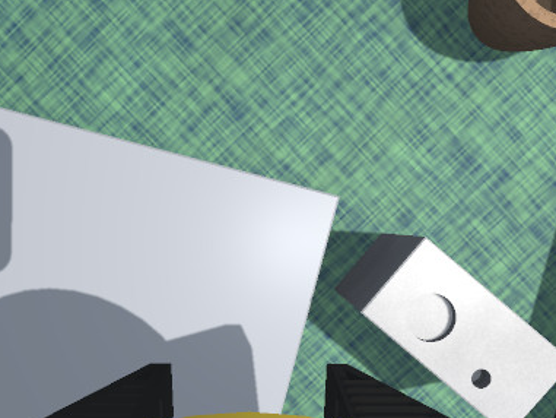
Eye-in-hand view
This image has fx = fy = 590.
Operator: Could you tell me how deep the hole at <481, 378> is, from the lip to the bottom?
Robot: 0.009m
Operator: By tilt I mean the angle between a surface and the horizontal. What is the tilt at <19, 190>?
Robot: 0°
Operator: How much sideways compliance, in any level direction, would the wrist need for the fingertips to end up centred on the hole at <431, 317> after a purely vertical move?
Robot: 0.059m
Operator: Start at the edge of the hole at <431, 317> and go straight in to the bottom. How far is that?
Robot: 0.004m
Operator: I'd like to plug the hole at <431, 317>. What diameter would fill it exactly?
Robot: 0.016m
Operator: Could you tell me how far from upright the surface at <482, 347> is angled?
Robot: 90°
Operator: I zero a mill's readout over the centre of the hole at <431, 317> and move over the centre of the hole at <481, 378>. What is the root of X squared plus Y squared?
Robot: 0.025m
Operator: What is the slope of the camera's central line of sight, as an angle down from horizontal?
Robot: 88°
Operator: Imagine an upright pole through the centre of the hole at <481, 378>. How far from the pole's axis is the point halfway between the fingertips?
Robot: 0.073m
